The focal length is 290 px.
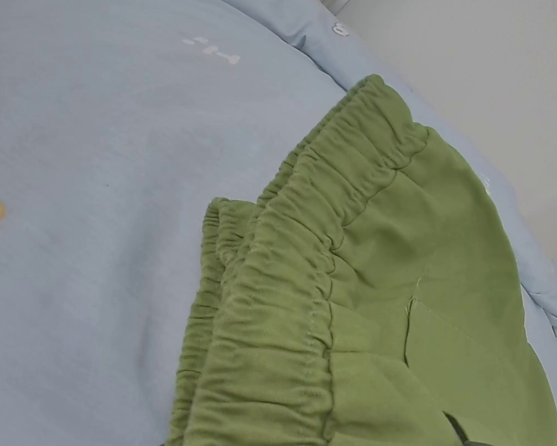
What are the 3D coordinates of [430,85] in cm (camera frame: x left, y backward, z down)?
(-68.0, -123.9, -69.2)

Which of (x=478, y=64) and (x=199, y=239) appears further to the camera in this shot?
(x=478, y=64)

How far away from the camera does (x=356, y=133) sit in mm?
97

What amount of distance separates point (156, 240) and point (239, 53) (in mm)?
233

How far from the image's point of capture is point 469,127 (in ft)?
4.17

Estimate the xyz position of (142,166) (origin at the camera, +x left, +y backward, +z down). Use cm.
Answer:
(5.8, -12.1, -2.6)

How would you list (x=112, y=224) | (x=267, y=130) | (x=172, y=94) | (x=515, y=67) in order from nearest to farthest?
(x=112, y=224) < (x=172, y=94) < (x=267, y=130) < (x=515, y=67)

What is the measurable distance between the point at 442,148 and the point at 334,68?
354 millimetres

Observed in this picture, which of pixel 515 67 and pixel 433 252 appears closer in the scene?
pixel 433 252

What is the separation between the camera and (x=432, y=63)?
1.18m

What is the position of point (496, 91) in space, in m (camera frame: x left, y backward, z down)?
(-0.986, -1.128, -0.702)

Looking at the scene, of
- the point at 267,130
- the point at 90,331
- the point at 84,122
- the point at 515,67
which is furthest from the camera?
the point at 515,67

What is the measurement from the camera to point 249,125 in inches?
7.45

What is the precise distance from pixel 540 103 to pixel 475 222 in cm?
162.1

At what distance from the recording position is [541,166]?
3.986ft

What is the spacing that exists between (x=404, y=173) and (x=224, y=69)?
0.18m

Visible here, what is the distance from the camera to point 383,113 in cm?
9.9

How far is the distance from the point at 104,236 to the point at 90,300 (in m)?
0.02

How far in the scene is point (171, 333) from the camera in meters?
0.08

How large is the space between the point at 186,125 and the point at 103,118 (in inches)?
1.65

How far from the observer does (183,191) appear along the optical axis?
4.91 inches

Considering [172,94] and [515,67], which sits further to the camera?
[515,67]

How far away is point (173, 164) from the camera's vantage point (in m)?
0.13
